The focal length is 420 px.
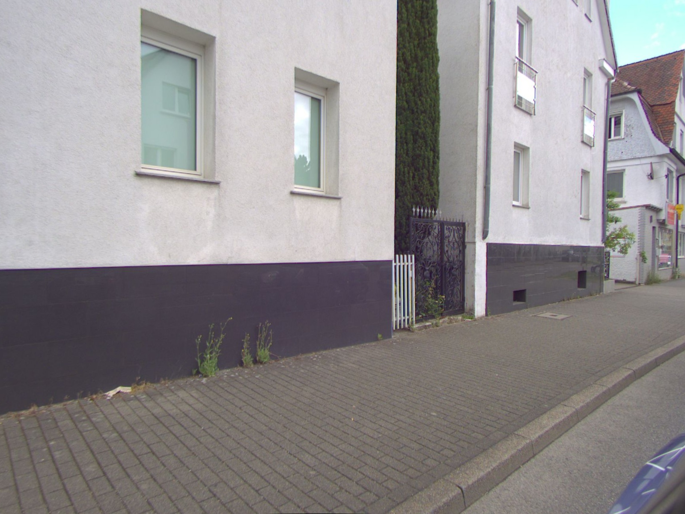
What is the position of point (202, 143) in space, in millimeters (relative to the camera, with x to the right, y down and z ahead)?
(-1548, -1208, 4589)

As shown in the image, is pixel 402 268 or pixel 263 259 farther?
pixel 402 268

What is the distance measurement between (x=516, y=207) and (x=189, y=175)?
7708mm

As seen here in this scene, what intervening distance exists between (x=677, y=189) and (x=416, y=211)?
22.2 m

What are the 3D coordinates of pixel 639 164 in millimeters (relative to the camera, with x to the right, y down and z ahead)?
(14669, -4400, 21855)

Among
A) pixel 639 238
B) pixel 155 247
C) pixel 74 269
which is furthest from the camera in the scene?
pixel 639 238

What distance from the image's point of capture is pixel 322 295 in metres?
5.52

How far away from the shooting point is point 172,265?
410cm

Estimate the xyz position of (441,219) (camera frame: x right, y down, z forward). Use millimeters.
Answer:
(1822, -663, 8018)

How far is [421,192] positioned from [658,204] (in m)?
17.8

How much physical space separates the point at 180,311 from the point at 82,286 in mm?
923

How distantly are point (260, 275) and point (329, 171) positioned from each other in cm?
186

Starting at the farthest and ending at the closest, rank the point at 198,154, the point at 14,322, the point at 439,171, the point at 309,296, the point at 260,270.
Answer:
the point at 439,171
the point at 309,296
the point at 260,270
the point at 198,154
the point at 14,322

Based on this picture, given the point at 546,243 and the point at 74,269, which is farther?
the point at 546,243

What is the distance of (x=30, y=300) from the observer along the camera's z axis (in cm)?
328

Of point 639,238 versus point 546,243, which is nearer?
point 546,243

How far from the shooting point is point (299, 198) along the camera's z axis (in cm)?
523

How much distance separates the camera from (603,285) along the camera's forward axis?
14460 mm

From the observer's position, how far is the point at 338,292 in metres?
5.69

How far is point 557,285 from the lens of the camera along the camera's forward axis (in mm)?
11646

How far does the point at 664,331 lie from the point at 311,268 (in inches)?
262

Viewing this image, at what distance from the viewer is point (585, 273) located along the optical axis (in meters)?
13.7

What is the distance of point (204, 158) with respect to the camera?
4.61 m
